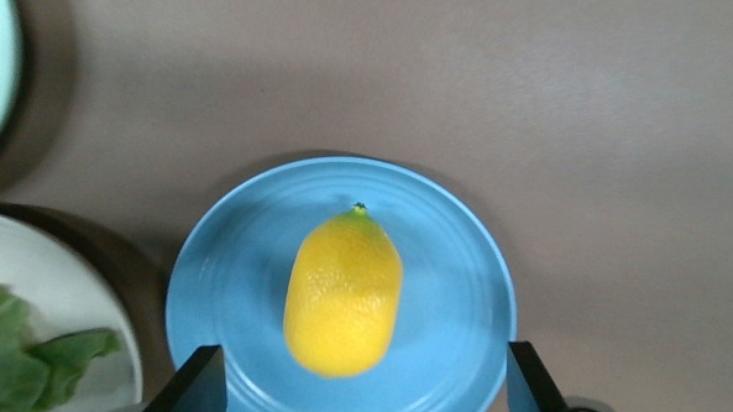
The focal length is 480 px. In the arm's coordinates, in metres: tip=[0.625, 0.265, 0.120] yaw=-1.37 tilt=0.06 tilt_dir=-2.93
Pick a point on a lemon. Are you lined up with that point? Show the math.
Lemon: at (344, 291)
Going straight down, the gripper lands at: (374, 275)
Offset right in the image ≈ -0.015 m
Offset up in the image ≈ -0.006 m
Image right, in the arm's axes = (cos(yaw), sin(yaw)) = (cos(-1.37), sin(-1.37)) = (0.199, -0.980)
Image up, in the arm's axes = (-sin(yaw), cos(yaw)) = (0.980, 0.199)
Move = offset right * image right + offset up * image up = -0.015 * (0.199, -0.980) + (-0.006) * (0.980, 0.199) = (-0.009, 0.014) m
New position = tip + move = (0.625, 0.265) + (-0.009, 0.014) = (0.616, 0.279) m
Length of the move = sqrt((-0.009)^2 + 0.014^2) = 0.017 m
Lined up (within 0.02 m)? 0.017 < 0.02, so yes
